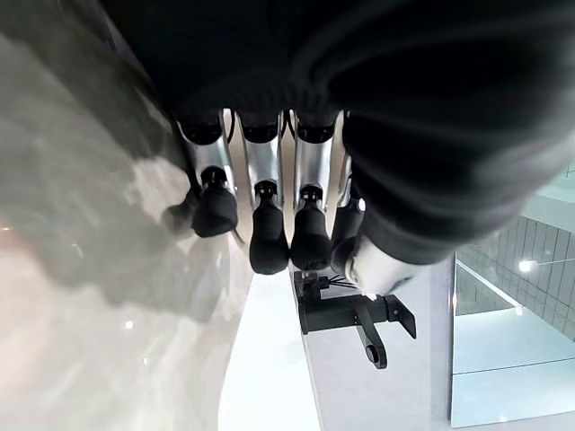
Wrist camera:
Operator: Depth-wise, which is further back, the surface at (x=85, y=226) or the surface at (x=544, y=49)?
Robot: surface at (x=85, y=226)
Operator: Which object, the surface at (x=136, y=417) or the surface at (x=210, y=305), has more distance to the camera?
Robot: surface at (x=210, y=305)
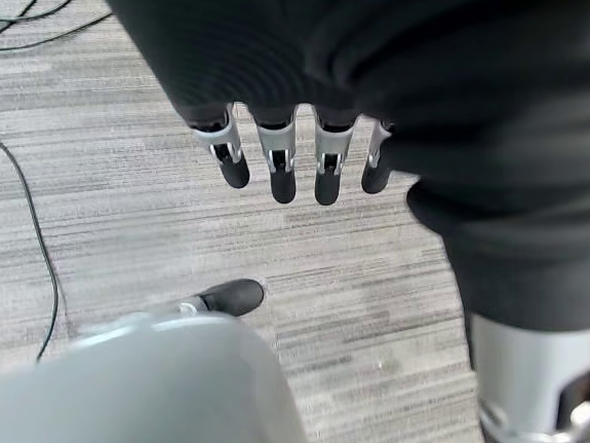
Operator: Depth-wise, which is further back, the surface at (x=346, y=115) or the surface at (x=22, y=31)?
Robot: surface at (x=22, y=31)
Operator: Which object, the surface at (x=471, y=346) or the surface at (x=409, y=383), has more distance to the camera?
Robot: surface at (x=409, y=383)
